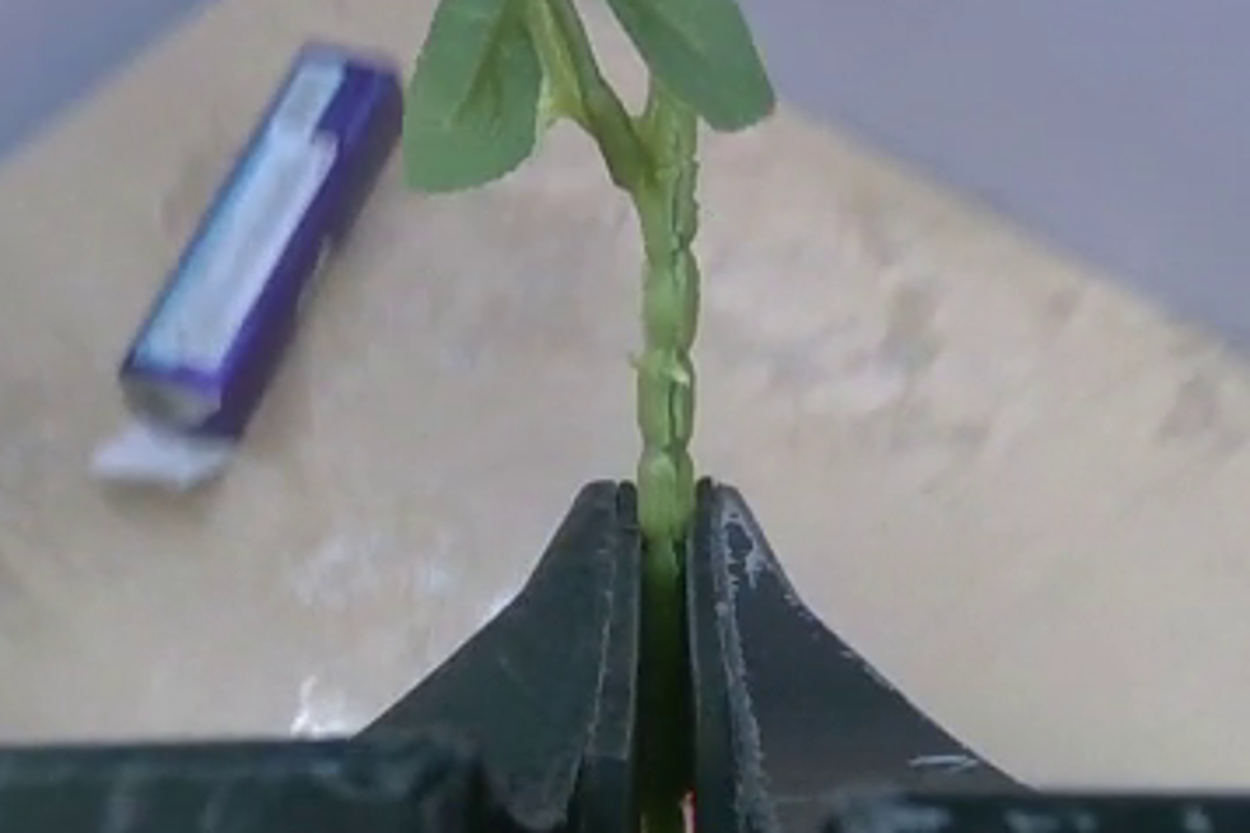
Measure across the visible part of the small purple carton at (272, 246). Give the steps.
Actual size ≈ 5.2 cm
Opposite edges: (207, 211), (318, 272)
Size in the image = √((318 - 207)² + (272 - 211)²) = 127 px
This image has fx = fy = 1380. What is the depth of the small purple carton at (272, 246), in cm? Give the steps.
Depth = focal length · actual size / size in the image = 1380 · 5.2 / 127 = 56.5 cm
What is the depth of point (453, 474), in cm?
56.4
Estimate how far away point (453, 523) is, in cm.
55.2
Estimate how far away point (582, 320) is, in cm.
60.3
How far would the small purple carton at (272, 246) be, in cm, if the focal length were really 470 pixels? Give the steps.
Depth = focal length · actual size / size in the image = 470 · 5.2 / 127 = 19.2 cm
